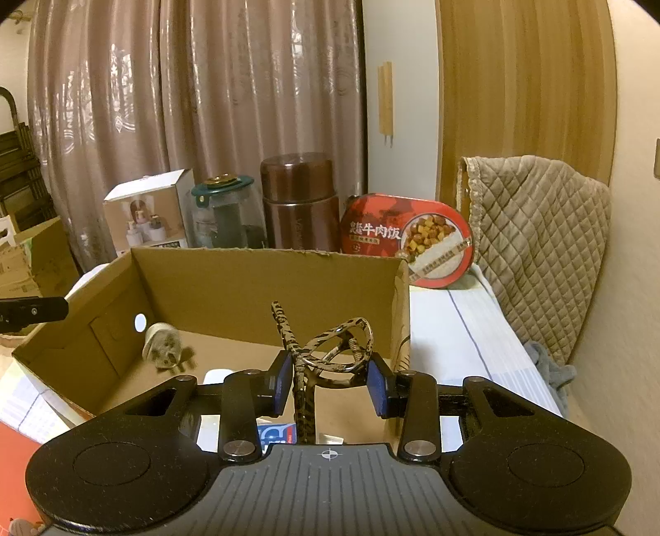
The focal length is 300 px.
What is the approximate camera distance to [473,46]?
37.7cm

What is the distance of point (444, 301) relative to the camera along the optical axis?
0.43m

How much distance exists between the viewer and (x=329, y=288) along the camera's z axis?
306mm

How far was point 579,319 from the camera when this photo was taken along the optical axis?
1.898ft

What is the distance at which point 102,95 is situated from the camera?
996mm

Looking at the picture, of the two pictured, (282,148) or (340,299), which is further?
(282,148)

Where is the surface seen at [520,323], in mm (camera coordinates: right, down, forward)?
(429, 86, 587)

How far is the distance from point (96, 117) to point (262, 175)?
4.603 feet

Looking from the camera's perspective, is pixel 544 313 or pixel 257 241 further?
pixel 544 313

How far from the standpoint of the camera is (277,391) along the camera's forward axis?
0.10 m

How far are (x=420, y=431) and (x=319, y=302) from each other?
0.839 feet

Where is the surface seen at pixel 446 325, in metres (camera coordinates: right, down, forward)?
(0.158, 0.055, 0.386)

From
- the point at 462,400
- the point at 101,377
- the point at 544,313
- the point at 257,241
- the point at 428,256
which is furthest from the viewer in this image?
the point at 544,313

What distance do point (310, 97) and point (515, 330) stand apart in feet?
3.73

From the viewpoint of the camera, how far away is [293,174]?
39.9cm

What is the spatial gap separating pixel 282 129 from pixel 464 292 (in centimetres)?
107.8

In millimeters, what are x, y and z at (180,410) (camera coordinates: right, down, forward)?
(-38, 33, 69)

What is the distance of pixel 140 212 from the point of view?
1.320ft

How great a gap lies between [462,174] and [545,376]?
0.44 metres

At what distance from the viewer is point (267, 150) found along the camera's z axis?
123.1 cm

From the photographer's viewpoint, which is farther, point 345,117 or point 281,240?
point 345,117

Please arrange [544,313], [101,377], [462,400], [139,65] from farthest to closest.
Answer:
1. [139,65]
2. [544,313]
3. [101,377]
4. [462,400]

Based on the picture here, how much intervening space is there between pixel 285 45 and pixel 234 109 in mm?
360
